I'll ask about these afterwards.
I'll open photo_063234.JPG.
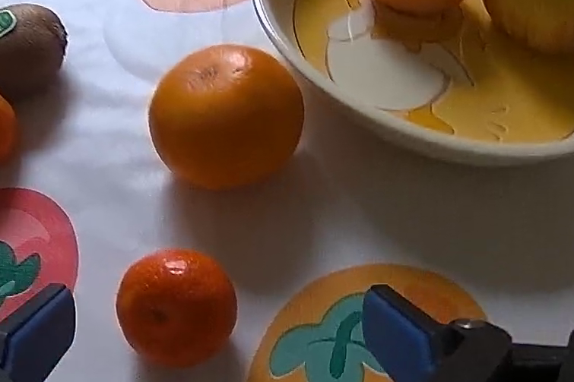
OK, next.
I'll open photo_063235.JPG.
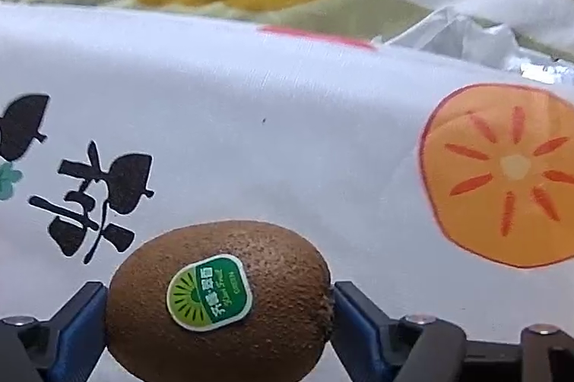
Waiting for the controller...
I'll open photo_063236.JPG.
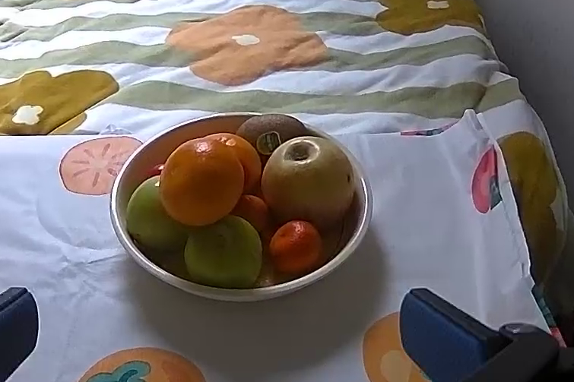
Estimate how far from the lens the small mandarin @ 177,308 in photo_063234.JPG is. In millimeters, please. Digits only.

168

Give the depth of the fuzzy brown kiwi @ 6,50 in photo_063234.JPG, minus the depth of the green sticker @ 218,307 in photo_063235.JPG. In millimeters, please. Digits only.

127

